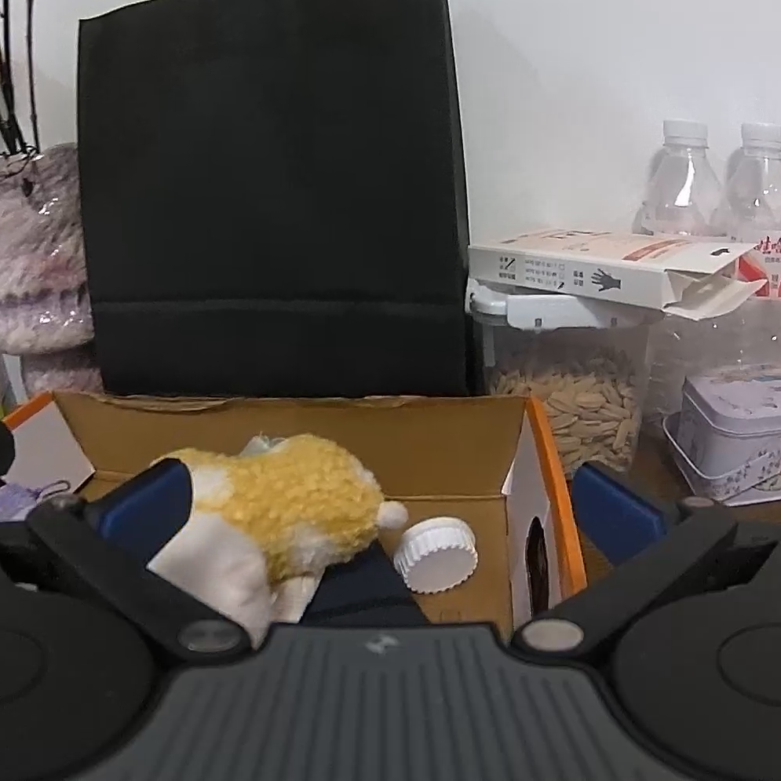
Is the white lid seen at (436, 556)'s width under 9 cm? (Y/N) Y
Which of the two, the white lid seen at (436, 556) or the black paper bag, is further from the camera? The black paper bag
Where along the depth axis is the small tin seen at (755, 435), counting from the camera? 28.1 cm
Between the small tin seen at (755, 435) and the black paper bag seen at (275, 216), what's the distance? 30.3 cm
